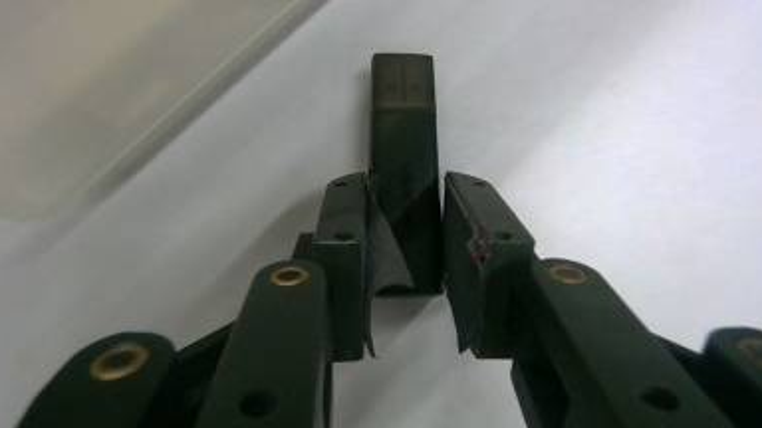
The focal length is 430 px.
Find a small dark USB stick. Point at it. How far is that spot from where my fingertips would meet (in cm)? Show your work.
Where the fingertips would meet: pixel (402, 219), depth: about 10.8 cm
Small dark USB stick: pixel (405, 153), depth: about 10.0 cm
Forward = object depth - fingertip depth = 10.0 - 10.8 = -0.8 cm
Right of the fingertips: about 0.1 cm
Down from the fingertips: about -1.5 cm
Total distance = sqrt(forward^2 + right^2 + down^2) = sqrt((-0.8)^2 + 0.1^2 + (-1.5)^2) = 1.7 cm
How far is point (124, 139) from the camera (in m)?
0.111
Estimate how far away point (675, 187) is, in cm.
11.8
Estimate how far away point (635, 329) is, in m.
0.063
